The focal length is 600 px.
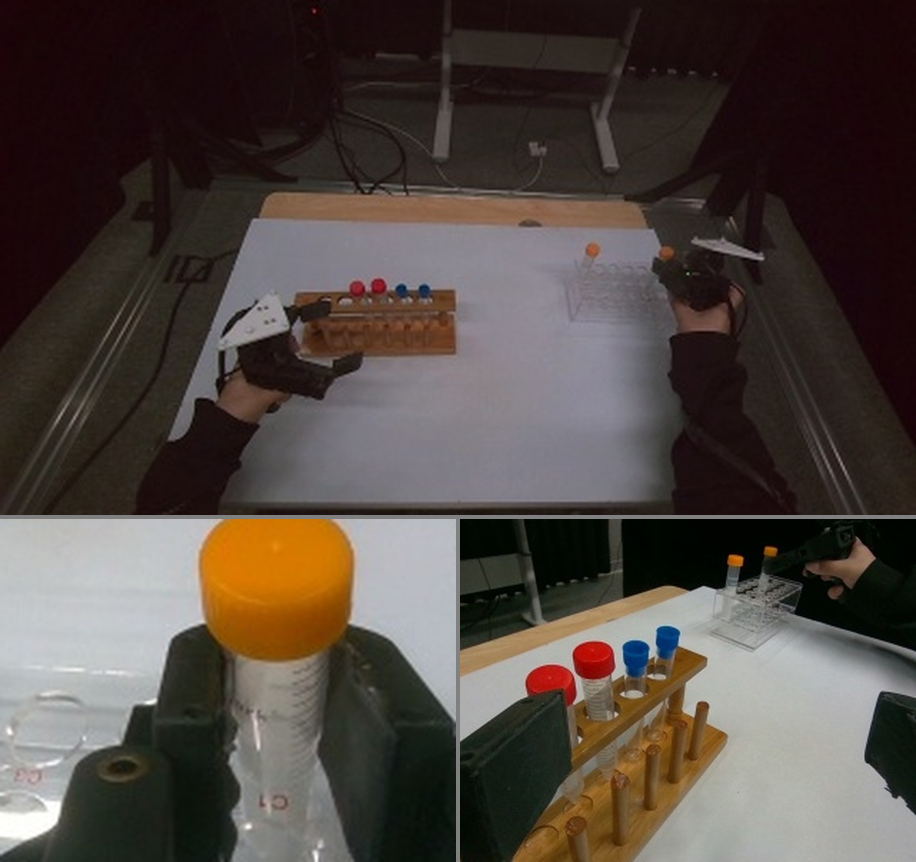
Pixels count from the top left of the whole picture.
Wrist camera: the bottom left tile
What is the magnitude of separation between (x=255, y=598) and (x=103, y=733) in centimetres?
15.1

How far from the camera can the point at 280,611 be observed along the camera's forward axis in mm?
65

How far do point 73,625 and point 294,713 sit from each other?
0.168 meters

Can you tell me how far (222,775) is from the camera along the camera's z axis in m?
0.078

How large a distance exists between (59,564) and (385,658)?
201 millimetres

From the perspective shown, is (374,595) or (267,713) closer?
(267,713)

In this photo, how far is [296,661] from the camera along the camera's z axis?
0.250 ft

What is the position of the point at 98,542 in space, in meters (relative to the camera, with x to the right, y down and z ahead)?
(-0.058, -0.067, 0.264)

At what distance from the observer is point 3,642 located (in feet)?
0.773

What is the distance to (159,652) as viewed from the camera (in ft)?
0.738

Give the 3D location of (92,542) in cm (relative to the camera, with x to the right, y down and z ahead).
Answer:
(-6.1, -6.7, 26.5)

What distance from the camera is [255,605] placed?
6.4cm

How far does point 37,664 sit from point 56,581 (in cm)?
4.5

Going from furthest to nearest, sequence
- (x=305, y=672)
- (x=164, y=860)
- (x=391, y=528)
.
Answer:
(x=391, y=528), (x=305, y=672), (x=164, y=860)

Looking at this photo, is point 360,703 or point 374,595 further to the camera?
point 374,595

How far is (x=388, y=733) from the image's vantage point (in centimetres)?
7.4

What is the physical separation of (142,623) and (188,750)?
6.53 inches

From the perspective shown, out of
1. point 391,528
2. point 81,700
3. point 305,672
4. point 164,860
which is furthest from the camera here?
point 391,528

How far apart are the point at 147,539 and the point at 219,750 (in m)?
0.203

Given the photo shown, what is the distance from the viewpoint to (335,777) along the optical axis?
0.308 ft

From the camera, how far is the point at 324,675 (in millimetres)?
87

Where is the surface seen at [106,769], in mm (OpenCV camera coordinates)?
(-14, 9, 71)

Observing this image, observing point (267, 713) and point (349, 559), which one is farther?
point (267, 713)
